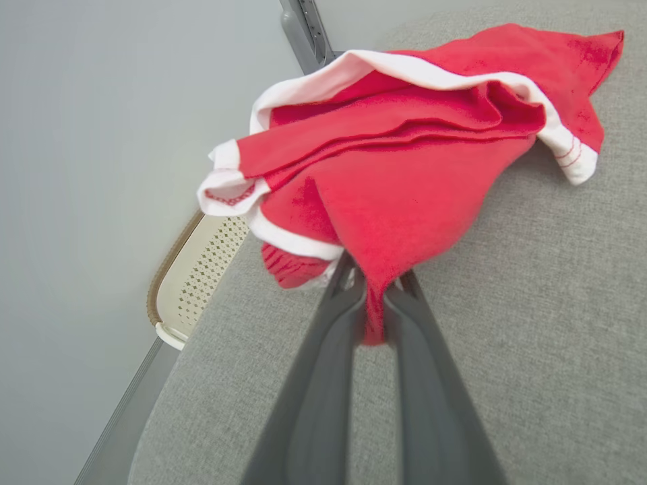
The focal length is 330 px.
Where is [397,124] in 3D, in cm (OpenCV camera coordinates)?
(3.1, -5.1, 13.5)

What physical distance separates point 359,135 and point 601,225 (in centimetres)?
12.8

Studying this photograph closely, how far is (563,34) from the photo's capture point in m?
0.200

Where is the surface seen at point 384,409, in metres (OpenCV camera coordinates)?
(0.028, 0.077, 0.150)

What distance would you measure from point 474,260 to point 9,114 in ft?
1.517

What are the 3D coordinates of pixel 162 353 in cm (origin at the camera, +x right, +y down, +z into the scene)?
(-27.2, 18.9, 59.5)

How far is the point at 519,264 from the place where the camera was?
0.152m

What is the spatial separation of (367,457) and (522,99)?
18.0 cm

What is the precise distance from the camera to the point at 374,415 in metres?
0.151

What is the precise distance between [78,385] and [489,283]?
1.845 ft

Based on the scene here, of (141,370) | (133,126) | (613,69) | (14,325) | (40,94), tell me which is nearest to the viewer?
(613,69)

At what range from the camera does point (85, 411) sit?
19.79 inches

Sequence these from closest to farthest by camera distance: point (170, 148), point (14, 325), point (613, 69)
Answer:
1. point (613, 69)
2. point (14, 325)
3. point (170, 148)

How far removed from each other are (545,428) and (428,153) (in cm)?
12.2

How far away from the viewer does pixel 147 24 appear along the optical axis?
0.437m

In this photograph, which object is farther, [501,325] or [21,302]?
[21,302]

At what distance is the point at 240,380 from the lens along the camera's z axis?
0.621ft

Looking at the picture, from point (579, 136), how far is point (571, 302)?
0.092m

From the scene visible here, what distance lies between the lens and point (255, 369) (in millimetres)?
188

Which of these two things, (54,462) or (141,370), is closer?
(54,462)

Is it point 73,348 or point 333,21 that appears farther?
point 333,21

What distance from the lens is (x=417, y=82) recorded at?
0.152 metres

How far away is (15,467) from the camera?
17.00 inches
